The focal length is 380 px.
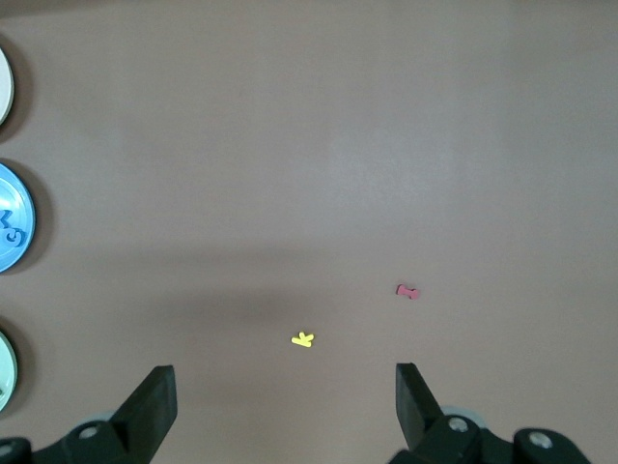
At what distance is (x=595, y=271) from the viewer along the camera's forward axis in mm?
599

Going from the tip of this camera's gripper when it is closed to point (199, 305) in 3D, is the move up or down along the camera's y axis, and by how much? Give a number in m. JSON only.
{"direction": "down", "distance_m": 0.062}

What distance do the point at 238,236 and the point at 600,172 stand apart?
1.929ft

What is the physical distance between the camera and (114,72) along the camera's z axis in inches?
23.70

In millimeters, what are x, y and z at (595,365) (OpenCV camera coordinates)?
(469, 218, 611)

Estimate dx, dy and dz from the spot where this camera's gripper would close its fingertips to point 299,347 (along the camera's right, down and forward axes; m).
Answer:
(-0.009, 0.131, 0.463)

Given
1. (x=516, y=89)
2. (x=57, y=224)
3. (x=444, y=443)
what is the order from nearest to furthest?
1. (x=444, y=443)
2. (x=516, y=89)
3. (x=57, y=224)

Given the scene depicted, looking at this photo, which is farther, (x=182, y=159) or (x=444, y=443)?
(x=182, y=159)

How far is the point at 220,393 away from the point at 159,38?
1.959 ft

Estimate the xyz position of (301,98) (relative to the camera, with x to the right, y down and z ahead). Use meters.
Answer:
(-0.015, -0.216, 0.595)

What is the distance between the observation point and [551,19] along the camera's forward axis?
1.875 ft

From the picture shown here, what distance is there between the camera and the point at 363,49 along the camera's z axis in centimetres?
58.6

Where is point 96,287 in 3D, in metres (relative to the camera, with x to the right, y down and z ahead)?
(-0.367, 0.092, 0.631)

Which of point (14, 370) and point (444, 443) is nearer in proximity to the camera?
point (444, 443)

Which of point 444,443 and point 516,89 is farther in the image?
point 516,89

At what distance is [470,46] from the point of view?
0.579m

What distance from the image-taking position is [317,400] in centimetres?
63.3

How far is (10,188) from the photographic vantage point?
0.612 metres

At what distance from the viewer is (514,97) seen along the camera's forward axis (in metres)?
0.583

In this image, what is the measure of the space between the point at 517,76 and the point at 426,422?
62.7 cm

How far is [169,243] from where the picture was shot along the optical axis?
0.621 meters

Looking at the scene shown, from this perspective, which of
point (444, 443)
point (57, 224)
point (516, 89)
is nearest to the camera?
point (444, 443)

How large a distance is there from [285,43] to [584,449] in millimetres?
830

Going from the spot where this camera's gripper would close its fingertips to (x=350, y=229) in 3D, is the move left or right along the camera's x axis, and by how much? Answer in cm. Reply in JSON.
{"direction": "right", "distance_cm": 7.3}

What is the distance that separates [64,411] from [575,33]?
105.0cm

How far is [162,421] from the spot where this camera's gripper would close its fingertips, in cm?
5.3

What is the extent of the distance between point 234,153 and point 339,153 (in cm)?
17.0
